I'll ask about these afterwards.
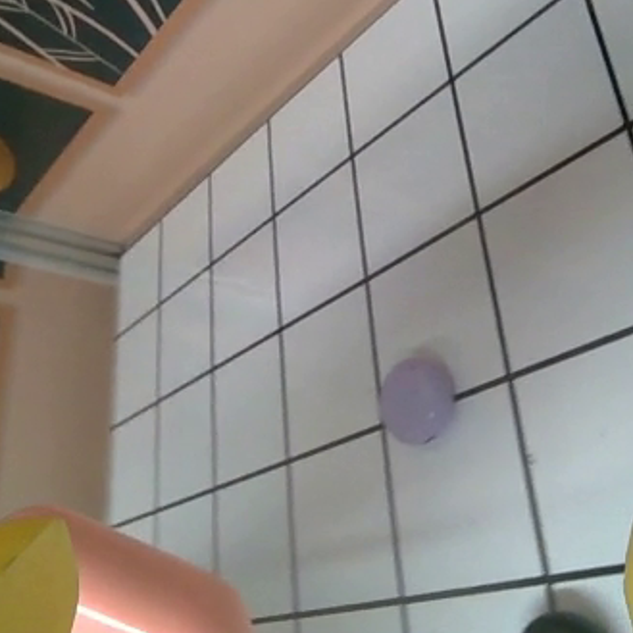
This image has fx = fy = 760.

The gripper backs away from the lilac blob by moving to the left.
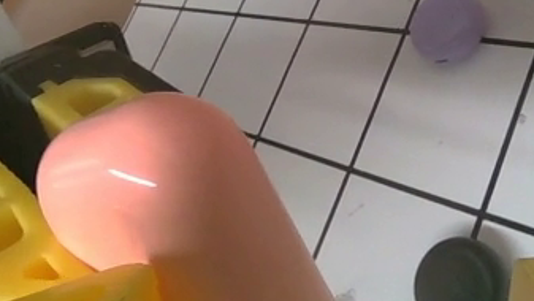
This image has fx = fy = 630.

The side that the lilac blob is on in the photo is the right.
